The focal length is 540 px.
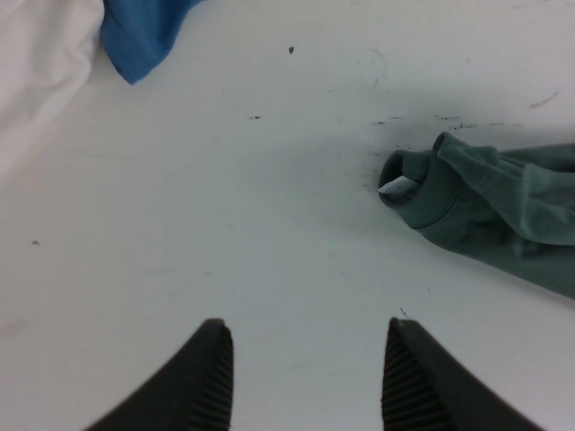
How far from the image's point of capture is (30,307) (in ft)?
1.007

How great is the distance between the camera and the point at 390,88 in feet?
1.134

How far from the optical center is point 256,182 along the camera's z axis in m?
0.329

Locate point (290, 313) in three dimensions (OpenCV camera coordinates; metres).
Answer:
(0.002, 0.061, 0.332)

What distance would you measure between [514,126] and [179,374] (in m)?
0.330

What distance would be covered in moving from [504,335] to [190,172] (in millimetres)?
230

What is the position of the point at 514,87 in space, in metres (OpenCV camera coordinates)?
(0.151, -0.085, 0.360)

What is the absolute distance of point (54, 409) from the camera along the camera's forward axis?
309 millimetres

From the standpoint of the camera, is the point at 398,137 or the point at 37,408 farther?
the point at 398,137

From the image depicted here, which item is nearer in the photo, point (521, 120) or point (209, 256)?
point (209, 256)

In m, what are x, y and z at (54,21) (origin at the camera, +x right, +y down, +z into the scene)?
(-0.118, -0.098, 0.279)

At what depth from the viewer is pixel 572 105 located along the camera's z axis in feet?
1.204

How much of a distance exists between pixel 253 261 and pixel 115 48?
0.467ft

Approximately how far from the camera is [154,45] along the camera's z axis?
0.308 meters

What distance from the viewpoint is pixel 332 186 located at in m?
0.337

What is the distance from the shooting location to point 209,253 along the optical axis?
0.324 metres

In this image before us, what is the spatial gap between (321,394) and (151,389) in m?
0.267

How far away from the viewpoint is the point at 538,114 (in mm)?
363

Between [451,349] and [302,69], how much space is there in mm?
204

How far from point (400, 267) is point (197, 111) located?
159mm
